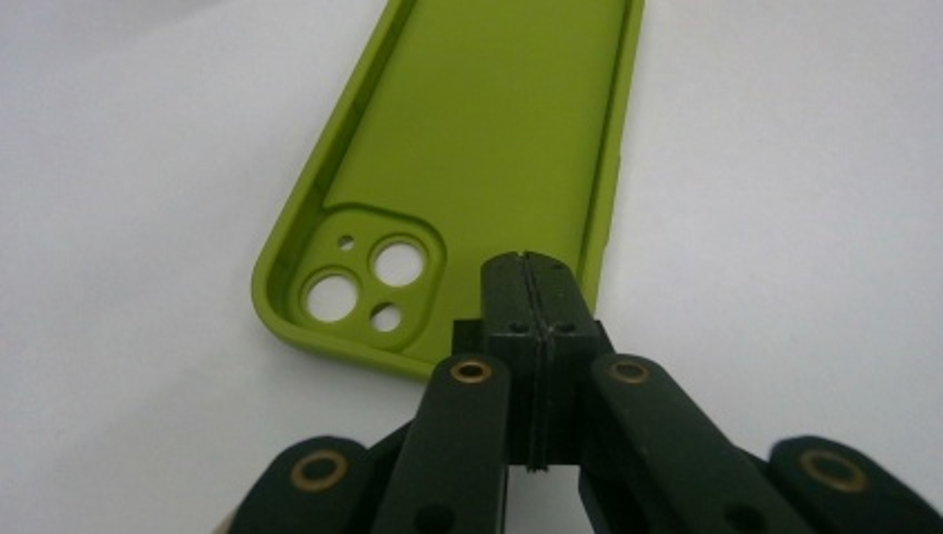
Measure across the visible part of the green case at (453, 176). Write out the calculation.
Real size ≈ 8.2 cm
Endpoints: (313, 154), (612, 201)
Size in the image = √((612 - 313)² + (201 - 154)²) = 303 px
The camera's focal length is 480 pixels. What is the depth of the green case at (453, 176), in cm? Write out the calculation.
Distance from the camera = focal length · real size / size in the image = 480 · 8.2 / 303 = 13.0 cm
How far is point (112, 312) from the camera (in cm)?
11.6
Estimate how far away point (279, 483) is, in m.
0.054
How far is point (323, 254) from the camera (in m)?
0.124
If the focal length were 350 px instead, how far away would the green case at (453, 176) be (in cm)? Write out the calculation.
Distance from the camera = focal length · real size / size in the image = 350 · 8.2 / 303 = 9.5 cm
